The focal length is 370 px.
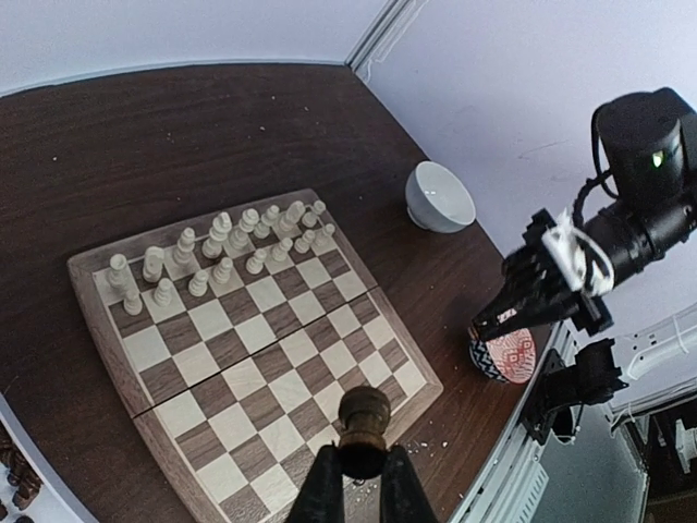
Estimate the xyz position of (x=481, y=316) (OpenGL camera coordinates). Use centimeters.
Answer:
(10.2, -3.7, -29.0)

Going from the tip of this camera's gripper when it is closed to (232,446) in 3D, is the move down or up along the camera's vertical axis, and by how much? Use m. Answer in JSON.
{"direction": "down", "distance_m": 0.082}

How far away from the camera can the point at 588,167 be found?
0.561 m

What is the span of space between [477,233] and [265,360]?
48.7 centimetres

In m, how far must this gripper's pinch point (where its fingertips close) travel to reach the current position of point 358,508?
0.271

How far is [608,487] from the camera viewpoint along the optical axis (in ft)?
1.743

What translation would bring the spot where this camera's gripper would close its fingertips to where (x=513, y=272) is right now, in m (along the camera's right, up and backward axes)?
(0.116, 0.052, -0.167)

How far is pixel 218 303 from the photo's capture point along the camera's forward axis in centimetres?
30.3

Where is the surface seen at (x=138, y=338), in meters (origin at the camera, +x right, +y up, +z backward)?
(-0.173, -0.052, -0.251)

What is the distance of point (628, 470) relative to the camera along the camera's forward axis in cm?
60.8

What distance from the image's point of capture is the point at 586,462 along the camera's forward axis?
525 mm

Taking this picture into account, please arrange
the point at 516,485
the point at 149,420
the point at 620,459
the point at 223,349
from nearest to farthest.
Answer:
1. the point at 149,420
2. the point at 223,349
3. the point at 516,485
4. the point at 620,459

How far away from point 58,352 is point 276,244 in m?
0.233

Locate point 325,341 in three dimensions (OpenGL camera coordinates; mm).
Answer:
(-32, -66, -345)

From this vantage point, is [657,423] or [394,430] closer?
[394,430]

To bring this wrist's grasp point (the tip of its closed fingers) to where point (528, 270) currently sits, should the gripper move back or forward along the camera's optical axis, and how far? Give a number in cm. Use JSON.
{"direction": "forward", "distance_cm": 15.7}

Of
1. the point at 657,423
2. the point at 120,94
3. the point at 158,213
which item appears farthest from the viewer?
the point at 657,423

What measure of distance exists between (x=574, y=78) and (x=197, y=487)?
2.527 feet

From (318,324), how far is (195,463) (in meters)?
0.173

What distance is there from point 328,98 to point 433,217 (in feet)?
0.986

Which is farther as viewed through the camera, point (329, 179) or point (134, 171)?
point (329, 179)

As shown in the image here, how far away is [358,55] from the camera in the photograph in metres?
0.737

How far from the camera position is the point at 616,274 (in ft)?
0.735

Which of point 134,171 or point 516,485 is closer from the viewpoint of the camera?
point 134,171

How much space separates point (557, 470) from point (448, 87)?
737 mm

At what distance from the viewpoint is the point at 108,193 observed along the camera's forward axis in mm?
310

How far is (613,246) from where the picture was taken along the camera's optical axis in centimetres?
22.0
